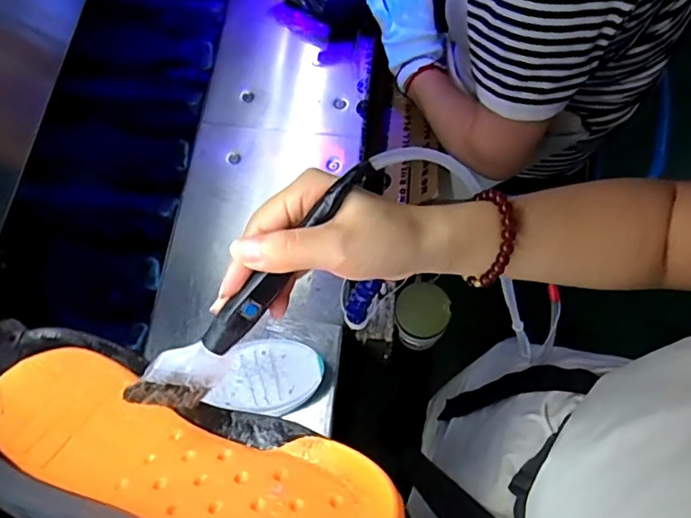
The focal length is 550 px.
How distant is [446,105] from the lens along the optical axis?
77.4 centimetres

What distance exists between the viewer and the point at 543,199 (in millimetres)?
331

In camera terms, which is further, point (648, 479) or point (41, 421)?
point (41, 421)

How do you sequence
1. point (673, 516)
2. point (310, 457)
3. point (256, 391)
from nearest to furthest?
point (673, 516)
point (310, 457)
point (256, 391)

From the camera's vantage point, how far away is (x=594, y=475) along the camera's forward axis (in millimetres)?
248

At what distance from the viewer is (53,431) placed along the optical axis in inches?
13.40

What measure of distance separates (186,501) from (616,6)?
56.3 centimetres

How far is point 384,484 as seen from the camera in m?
0.298

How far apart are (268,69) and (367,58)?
0.149m

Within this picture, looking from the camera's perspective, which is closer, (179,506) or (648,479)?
(648,479)

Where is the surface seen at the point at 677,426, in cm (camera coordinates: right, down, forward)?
(13.4, 6.8, 21.7)

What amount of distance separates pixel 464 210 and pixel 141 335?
0.543 m

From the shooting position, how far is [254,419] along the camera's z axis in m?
0.342

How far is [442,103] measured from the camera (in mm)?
778

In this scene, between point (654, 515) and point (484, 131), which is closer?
point (654, 515)

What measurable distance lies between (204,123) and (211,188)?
11.1cm

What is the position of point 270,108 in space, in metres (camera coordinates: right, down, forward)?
(-0.110, -0.222, 0.814)

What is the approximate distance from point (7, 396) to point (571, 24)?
0.575m

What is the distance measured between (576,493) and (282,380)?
0.431 metres

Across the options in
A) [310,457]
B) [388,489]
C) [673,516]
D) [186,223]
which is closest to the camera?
[673,516]

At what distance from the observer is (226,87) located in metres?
0.802

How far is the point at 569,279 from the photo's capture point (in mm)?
355

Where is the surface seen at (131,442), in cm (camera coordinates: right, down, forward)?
(-12.9, 11.1, 33.9)
